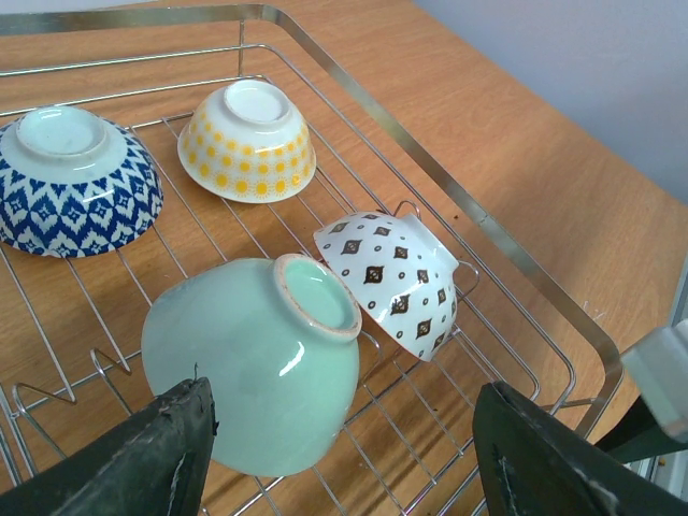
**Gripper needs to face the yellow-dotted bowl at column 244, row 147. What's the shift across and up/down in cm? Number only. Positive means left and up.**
7.9, 0.4

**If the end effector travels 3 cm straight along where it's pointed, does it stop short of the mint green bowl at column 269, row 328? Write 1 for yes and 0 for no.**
1

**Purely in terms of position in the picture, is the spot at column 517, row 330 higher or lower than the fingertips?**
higher

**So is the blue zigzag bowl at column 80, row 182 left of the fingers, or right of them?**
left

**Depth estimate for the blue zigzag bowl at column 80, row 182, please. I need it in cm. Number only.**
26.0

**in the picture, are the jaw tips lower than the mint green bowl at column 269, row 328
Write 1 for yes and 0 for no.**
1

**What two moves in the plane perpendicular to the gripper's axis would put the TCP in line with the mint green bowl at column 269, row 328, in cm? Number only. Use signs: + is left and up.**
3.3, -3.6

